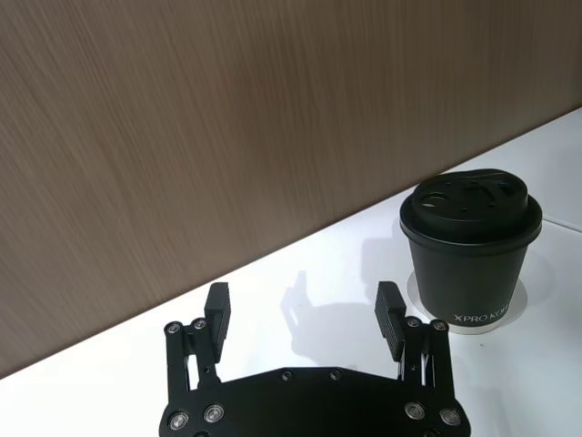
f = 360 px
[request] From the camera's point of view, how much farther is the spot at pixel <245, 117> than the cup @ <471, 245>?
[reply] 13.5 centimetres
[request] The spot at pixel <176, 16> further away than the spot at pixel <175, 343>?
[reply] Yes
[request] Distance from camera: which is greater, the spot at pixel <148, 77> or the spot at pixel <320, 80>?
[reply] The spot at pixel <320, 80>
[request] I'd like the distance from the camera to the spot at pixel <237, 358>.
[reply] 29.5 centimetres
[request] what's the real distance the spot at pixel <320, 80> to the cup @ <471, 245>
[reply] 23.4 centimetres
